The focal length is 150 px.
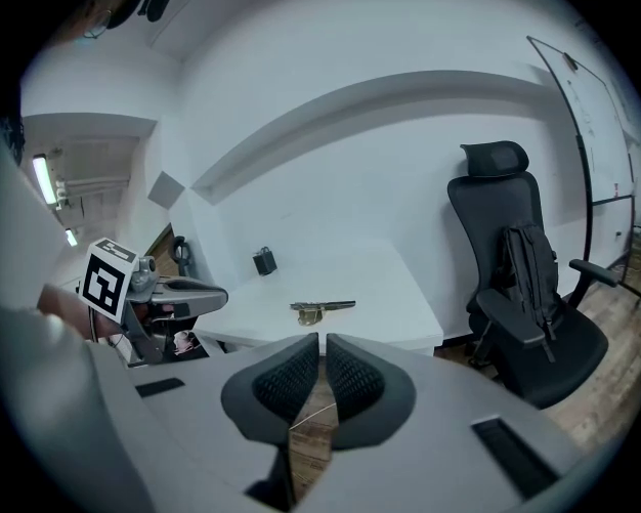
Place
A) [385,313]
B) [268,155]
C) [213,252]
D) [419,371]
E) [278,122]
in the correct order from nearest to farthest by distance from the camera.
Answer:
[419,371], [385,313], [278,122], [268,155], [213,252]

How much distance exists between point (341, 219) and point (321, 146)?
43.5 cm

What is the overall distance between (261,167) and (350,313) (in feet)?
3.319

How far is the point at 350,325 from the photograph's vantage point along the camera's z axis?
1.034 feet

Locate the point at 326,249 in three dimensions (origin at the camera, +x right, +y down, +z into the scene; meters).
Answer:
(0.034, -0.043, 0.918)

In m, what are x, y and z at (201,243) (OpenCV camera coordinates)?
(-0.898, -0.099, 0.993)

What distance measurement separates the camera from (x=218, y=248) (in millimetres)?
1108

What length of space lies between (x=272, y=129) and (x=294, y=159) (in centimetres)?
21.4

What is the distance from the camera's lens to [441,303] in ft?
2.627

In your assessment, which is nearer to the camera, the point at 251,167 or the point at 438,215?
the point at 438,215

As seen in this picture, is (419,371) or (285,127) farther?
(285,127)

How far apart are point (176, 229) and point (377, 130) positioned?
168.6 cm

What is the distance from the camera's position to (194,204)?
96.6 cm

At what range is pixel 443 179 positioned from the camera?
0.622 metres

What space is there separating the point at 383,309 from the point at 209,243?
1.258 metres

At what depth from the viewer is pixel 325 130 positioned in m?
0.727

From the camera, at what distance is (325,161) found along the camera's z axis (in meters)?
0.779

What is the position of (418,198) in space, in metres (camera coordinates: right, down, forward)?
(0.504, -0.300, 0.692)

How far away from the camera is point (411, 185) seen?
0.686 meters

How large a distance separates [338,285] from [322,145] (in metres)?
0.759

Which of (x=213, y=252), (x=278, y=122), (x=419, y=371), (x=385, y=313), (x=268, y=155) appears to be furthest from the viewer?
(x=213, y=252)

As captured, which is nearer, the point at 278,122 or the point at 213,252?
the point at 278,122

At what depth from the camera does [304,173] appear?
830mm
